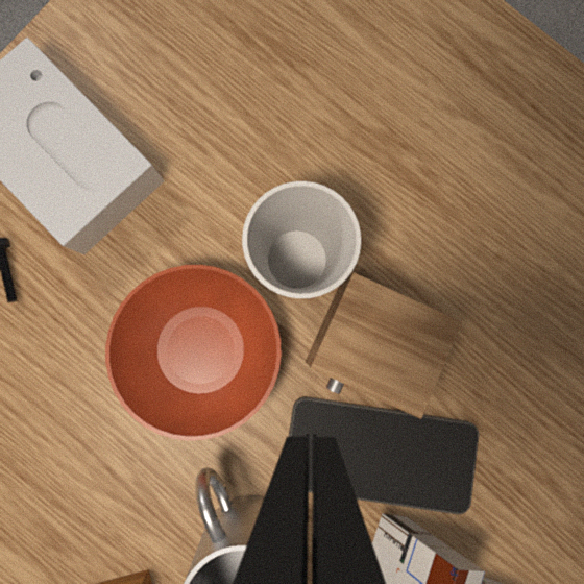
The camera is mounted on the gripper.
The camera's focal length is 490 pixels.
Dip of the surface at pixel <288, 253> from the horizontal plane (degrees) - 0°
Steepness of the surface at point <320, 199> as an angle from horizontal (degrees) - 83°
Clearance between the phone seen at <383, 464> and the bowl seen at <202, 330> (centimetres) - 3.5 cm
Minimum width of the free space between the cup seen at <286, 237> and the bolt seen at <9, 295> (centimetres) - 20.1 cm
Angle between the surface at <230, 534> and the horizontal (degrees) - 89°
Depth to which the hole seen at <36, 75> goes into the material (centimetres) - 0.9 cm
